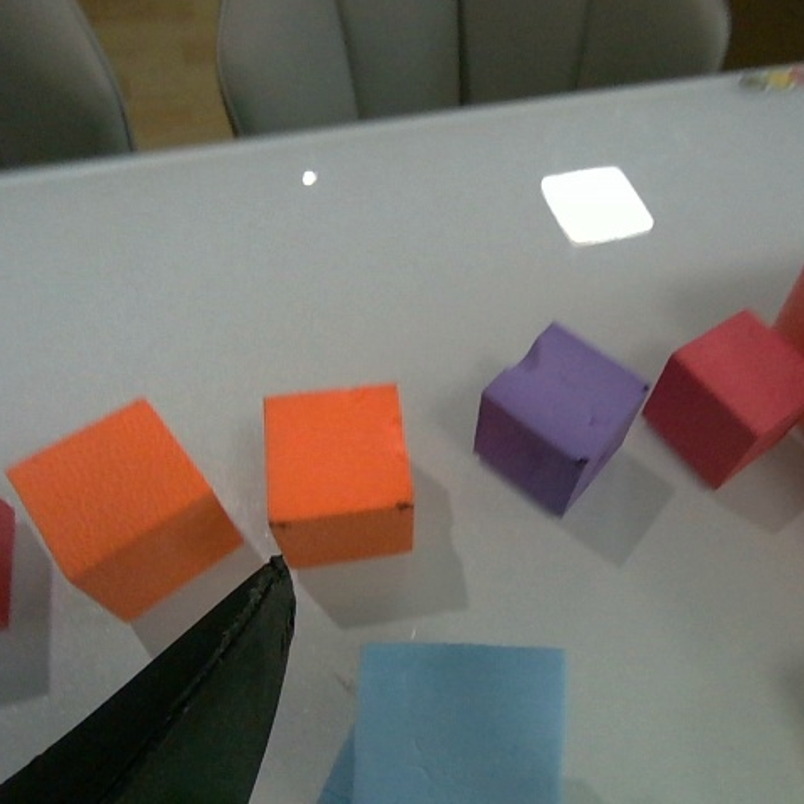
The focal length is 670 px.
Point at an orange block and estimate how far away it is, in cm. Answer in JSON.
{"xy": [340, 475], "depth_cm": 27.9}
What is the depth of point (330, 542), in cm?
29.5
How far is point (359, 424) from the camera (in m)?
0.293
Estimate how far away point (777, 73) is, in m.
0.620
